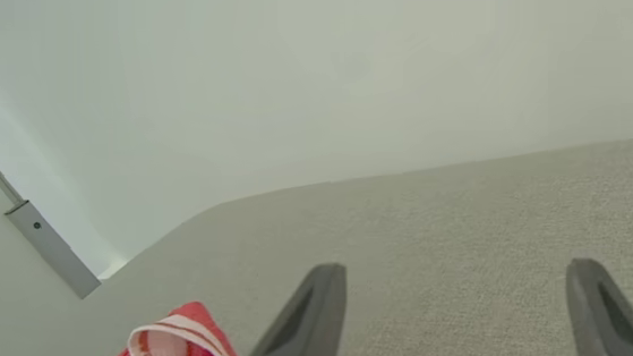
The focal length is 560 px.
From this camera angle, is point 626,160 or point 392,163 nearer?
point 626,160

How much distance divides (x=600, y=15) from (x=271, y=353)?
1.638 ft

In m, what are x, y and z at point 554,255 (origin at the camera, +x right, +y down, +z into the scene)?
(0.123, 0.039, 0.273)

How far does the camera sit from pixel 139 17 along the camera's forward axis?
82.9 centimetres

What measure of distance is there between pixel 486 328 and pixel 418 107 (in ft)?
1.384

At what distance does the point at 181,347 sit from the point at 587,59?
1.432 ft

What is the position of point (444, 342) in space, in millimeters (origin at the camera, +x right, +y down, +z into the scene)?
(58, 78, 254)

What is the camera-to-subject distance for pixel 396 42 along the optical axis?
61.9 centimetres

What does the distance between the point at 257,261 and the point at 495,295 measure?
265mm

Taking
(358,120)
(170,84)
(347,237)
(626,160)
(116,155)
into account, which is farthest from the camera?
(116,155)

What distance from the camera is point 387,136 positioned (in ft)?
2.234

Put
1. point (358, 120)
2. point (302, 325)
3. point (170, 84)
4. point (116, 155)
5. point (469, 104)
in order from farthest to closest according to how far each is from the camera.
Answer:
1. point (116, 155)
2. point (170, 84)
3. point (358, 120)
4. point (469, 104)
5. point (302, 325)

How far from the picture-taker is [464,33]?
1.861 feet

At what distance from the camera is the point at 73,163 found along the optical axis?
3.600 feet

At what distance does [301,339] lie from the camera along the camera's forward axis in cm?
9.2

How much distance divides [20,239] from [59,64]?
0.369 meters

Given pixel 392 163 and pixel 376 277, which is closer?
pixel 376 277

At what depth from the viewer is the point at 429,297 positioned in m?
0.297

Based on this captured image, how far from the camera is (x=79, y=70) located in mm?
957

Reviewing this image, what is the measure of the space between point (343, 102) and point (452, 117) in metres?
0.141

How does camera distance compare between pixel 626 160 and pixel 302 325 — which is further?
pixel 626 160

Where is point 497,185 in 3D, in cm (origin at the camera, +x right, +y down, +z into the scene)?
(13.1, 0.3, 39.8)

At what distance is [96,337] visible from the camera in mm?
509
